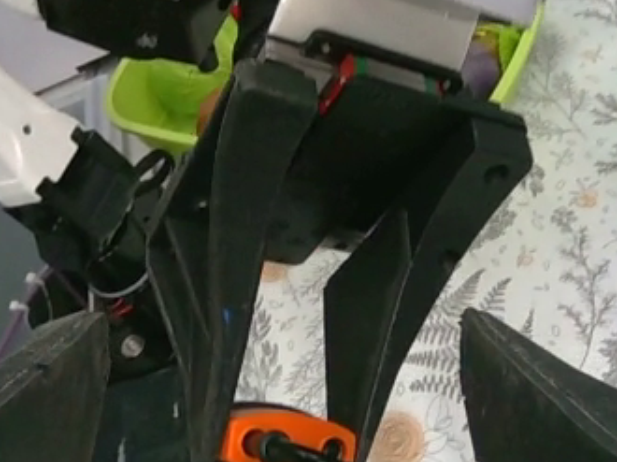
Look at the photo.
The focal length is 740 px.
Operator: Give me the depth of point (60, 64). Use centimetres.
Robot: 81.4
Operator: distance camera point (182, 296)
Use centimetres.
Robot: 24.0
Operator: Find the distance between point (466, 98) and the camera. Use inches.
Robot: 8.5
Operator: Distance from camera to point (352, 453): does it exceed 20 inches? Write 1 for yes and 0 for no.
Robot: 0
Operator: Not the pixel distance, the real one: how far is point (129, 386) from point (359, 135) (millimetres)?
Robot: 403
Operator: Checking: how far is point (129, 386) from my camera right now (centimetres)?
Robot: 56.1
